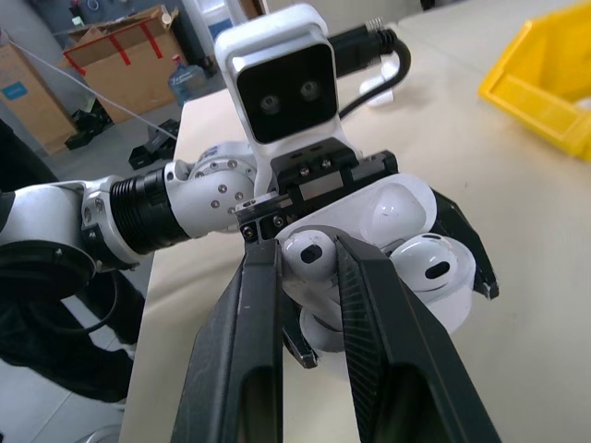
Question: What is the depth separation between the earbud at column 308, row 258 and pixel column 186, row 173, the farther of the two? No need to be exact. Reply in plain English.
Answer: Seen from the camera, pixel column 186, row 173 lies further off than the earbud at column 308, row 258 by about 15 cm.

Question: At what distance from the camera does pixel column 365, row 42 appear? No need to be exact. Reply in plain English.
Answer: Pixel column 365, row 42 sits 16 cm from the camera.

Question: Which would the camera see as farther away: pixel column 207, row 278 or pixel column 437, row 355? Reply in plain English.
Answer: Between pixel column 207, row 278 and pixel column 437, row 355, the more distant from the lens is pixel column 207, row 278.

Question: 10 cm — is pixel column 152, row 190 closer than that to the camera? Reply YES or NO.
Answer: NO

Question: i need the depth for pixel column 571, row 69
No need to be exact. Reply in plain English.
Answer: The depth of pixel column 571, row 69 is 34 cm.

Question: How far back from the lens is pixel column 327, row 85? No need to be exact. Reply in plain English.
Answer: In camera coordinates, pixel column 327, row 85 has a depth of 15 cm.

